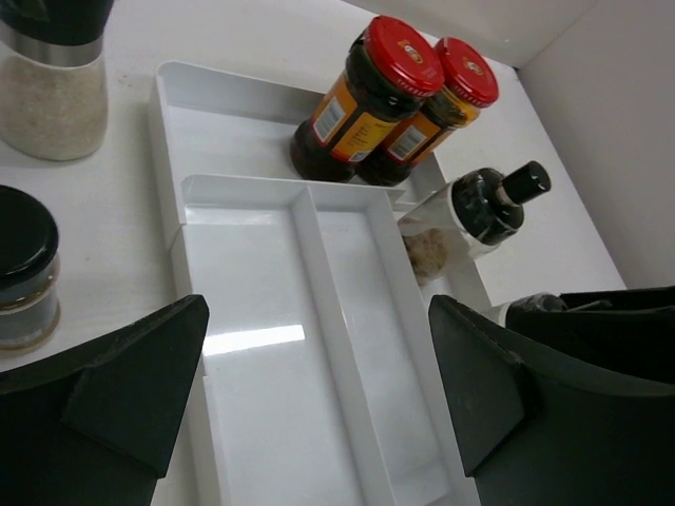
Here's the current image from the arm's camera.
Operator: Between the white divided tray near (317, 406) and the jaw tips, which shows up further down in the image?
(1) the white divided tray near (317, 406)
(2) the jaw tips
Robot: 1
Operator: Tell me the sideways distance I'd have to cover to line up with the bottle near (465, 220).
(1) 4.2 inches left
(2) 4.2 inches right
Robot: 2
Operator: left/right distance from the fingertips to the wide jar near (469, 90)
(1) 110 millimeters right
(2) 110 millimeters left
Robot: 1
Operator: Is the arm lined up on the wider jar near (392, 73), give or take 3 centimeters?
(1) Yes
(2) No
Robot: 2
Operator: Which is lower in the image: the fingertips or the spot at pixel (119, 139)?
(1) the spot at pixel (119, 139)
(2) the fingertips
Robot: 2
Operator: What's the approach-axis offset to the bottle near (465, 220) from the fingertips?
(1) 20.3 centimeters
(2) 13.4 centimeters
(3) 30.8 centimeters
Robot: 2
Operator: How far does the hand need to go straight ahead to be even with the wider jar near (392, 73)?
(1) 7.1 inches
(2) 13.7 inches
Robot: 1
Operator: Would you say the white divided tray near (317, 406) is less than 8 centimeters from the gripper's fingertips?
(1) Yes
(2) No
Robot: 2
